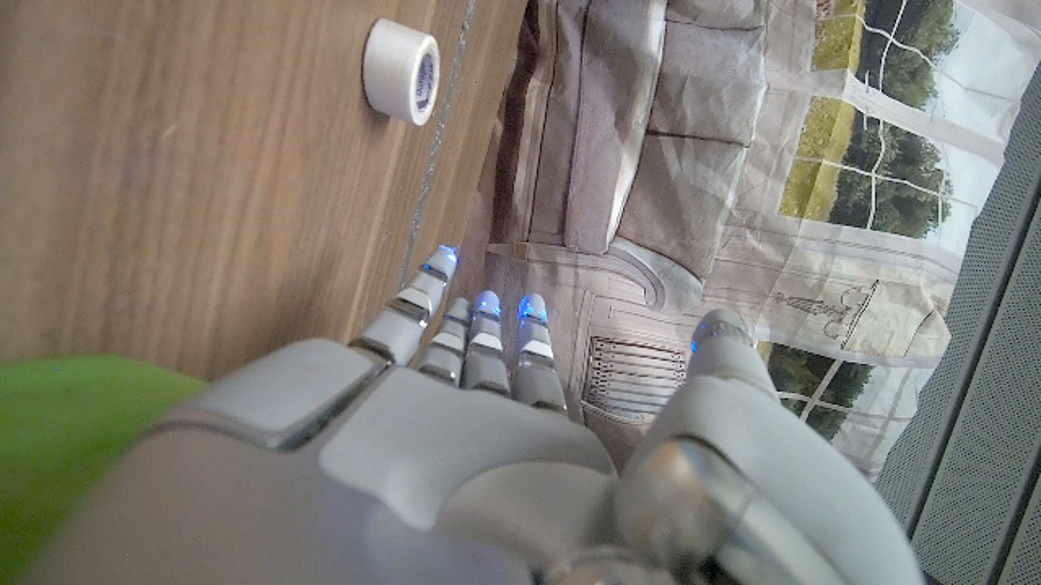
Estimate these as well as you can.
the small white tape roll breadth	4 cm
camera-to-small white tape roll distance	18 cm
